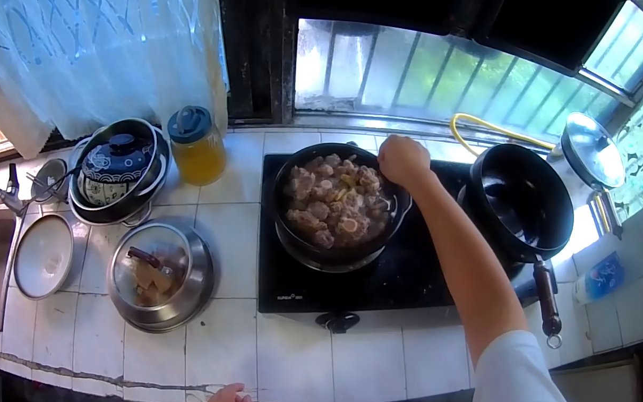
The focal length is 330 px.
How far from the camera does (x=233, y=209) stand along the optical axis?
2.466ft

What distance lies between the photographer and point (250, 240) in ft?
2.320

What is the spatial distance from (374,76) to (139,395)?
0.978 meters

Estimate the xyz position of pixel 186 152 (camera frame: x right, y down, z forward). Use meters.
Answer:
(-0.302, -0.115, 0.690)

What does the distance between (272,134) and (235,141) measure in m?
0.100

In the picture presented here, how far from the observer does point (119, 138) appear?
660 millimetres

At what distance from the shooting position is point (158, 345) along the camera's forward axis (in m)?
0.573

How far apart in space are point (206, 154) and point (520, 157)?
739 mm

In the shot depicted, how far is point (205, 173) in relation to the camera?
29.53 inches

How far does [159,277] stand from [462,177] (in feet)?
2.384

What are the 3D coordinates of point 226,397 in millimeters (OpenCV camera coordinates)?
(-137, 272, 385)

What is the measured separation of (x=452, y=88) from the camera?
0.873 m

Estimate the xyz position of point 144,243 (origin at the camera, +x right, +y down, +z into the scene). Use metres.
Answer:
(-0.383, 0.081, 0.631)

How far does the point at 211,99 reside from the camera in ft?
2.260

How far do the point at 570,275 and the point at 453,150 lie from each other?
52.2cm

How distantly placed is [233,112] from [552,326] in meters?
0.877

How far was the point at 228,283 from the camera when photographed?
25.30 inches

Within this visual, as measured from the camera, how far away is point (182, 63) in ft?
1.988
